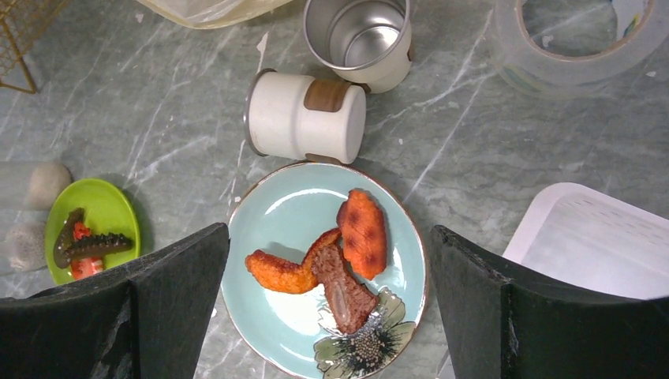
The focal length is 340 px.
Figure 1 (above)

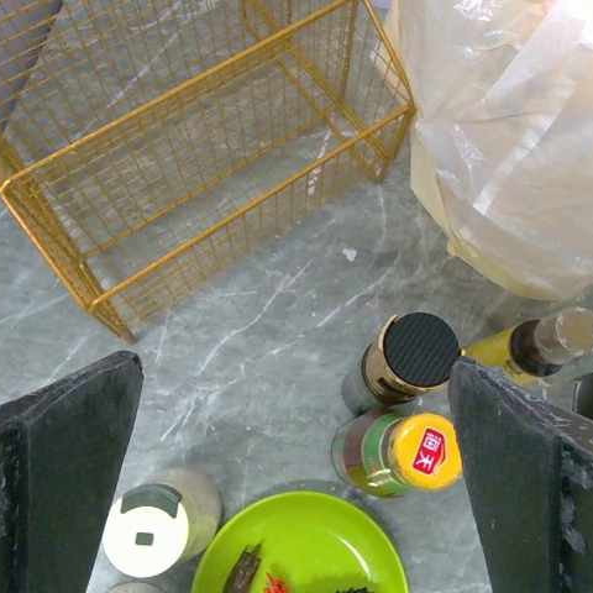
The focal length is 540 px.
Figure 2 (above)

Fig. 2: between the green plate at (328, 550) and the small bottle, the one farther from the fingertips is the green plate.
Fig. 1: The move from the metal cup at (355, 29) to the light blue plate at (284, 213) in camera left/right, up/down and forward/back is 6.8 cm to the left, 16.6 cm down and 2.7 cm forward.
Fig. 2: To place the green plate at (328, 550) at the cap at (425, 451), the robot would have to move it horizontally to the right in the image.
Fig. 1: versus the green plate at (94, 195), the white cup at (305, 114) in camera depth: closer
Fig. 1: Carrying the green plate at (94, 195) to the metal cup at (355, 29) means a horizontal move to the right in the frame.
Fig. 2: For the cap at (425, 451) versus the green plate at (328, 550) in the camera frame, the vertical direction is up.
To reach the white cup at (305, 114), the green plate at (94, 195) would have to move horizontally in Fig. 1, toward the right.
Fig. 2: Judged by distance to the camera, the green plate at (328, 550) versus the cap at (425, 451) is farther.
